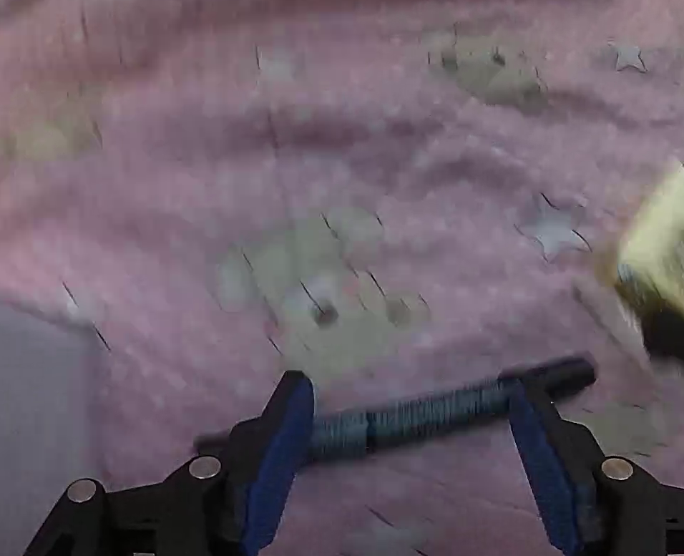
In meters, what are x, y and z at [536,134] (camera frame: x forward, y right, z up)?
(0.159, 0.078, 0.059)

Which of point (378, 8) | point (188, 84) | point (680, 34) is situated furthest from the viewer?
point (680, 34)

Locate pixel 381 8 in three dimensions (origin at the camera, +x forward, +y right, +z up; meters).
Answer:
(0.168, 0.014, 0.119)

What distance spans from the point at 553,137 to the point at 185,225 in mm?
147

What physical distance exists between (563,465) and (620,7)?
0.26 meters

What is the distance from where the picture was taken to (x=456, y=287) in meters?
0.14

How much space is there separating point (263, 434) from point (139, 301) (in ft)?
0.24

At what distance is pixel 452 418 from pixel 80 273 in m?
0.13

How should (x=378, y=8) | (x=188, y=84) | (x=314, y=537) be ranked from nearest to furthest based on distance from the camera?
(x=314, y=537) < (x=188, y=84) < (x=378, y=8)

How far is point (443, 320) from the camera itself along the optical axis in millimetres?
142

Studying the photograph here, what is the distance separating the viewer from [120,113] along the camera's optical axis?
13.9cm

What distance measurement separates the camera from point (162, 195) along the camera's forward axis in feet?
0.46

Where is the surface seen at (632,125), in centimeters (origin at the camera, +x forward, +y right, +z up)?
(16.9, 13.8, 7.5)

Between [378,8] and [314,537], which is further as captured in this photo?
[378,8]

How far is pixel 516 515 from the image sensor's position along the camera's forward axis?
5.02 inches

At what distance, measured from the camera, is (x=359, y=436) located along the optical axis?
0.12 meters

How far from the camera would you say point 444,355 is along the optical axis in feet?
0.46

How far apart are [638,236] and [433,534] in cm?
12.7

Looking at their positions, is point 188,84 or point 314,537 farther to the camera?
point 188,84

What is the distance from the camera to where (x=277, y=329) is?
13.9 centimetres

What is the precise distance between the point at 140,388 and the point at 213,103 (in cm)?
9.9

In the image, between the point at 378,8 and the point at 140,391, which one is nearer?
the point at 140,391

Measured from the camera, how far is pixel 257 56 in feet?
0.52
